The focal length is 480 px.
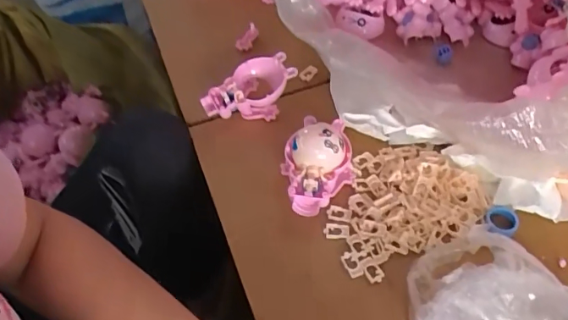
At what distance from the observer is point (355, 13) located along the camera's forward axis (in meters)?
0.58

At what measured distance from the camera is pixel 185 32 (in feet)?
2.94

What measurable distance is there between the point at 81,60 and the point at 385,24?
0.57m

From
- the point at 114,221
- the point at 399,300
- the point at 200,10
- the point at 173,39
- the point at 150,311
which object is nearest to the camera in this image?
the point at 150,311

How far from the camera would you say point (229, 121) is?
52.5 cm

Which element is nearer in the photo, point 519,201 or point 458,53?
point 519,201

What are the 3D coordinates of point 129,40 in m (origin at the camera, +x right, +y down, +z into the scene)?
(-0.286, -0.222, 0.874)

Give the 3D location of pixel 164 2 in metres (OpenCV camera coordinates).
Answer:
(-0.225, -0.296, 0.888)

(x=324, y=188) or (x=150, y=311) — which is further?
(x=324, y=188)

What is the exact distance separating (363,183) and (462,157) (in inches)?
3.62

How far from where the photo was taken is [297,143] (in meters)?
0.44

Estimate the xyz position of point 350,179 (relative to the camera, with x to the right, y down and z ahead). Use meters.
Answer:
(0.063, 0.019, 0.459)

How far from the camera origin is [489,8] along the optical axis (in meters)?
0.57

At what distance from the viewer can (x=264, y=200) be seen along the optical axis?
472 millimetres

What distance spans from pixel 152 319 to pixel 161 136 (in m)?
0.20

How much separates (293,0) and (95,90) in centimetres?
43.4

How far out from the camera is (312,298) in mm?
390

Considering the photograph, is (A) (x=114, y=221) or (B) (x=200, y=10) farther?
(B) (x=200, y=10)

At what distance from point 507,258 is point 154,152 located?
32.9 centimetres

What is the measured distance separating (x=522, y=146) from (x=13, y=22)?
2.732ft

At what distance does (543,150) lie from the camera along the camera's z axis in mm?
381

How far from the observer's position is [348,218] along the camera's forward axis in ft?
1.41

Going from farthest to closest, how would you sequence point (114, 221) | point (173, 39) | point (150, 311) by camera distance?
1. point (173, 39)
2. point (114, 221)
3. point (150, 311)
